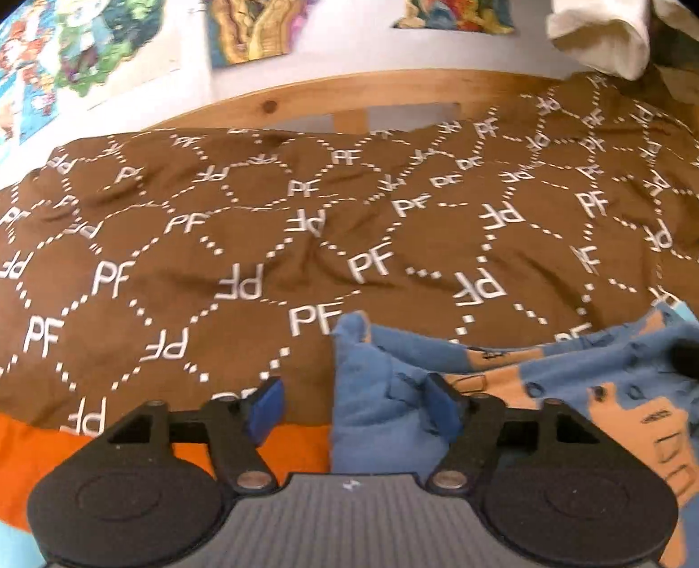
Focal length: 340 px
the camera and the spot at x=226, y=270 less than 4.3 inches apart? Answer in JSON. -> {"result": false}
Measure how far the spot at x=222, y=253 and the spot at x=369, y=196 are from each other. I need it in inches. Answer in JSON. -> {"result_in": 6.4}
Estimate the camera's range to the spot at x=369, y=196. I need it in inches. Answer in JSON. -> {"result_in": 12.7}
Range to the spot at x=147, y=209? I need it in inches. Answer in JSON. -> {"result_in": 9.7}
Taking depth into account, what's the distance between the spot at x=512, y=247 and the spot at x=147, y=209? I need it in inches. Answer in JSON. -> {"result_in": 11.4}
